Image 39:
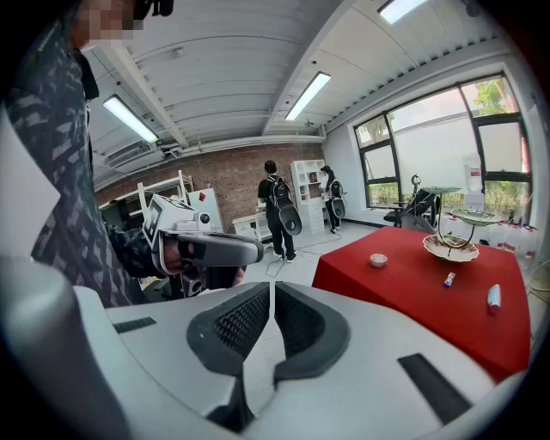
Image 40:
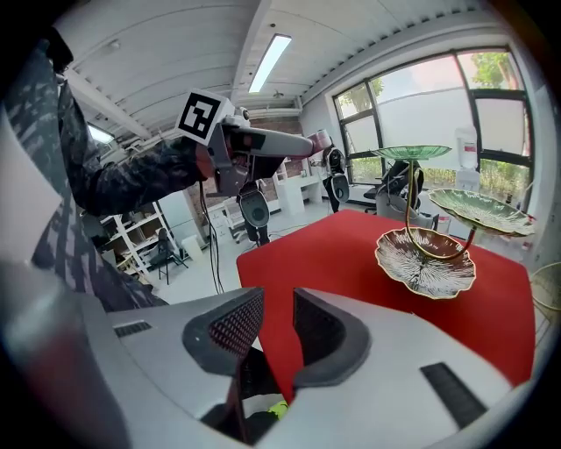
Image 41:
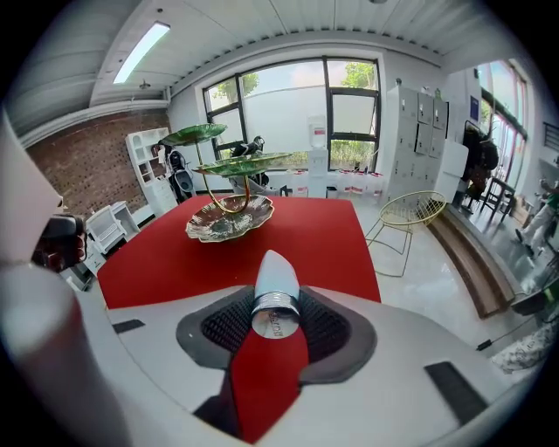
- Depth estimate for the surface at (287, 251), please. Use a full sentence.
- Measured from the camera, the surface at (287, 251) is 0.28 m away.
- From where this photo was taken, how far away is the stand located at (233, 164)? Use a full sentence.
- Seen from the camera, the stand located at (233, 164) lies at a depth of 0.19 m.
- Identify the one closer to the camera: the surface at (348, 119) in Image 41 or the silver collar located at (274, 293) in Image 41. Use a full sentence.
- Of the two, the surface at (348, 119) in Image 41 and the silver collar located at (274, 293) in Image 41, the one nearest the camera is the silver collar located at (274, 293) in Image 41.
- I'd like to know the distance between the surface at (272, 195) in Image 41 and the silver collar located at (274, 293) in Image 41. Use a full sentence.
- The segment joining the surface at (272, 195) in Image 41 and the silver collar located at (274, 293) in Image 41 has a length of 1.02 m.
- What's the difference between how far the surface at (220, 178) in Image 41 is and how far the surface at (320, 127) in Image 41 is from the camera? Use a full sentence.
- From the camera, the surface at (220, 178) in Image 41 is more distant than the surface at (320, 127) in Image 41 by 1.39 m.
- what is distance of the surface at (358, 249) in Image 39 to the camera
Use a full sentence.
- The camera sees the surface at (358, 249) in Image 39 at a depth of 0.57 m.
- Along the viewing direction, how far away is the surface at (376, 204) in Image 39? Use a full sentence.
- The z-distance from the camera to the surface at (376, 204) in Image 39 is 2.91 m.
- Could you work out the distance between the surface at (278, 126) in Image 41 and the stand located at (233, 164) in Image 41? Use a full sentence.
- The straight-line distance between the surface at (278, 126) in Image 41 and the stand located at (233, 164) in Image 41 is 2.84 m.
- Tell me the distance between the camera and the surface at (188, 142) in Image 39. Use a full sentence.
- The photo places the surface at (188, 142) in Image 39 at a depth of 2.71 m.
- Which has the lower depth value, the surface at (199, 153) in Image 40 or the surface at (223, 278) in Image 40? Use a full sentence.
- For the surface at (199, 153) in Image 40 versus the surface at (223, 278) in Image 40, closer to the camera is the surface at (199, 153) in Image 40.
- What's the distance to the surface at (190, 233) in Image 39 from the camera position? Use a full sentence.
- The surface at (190, 233) in Image 39 has a depth from the camera of 0.16 m.
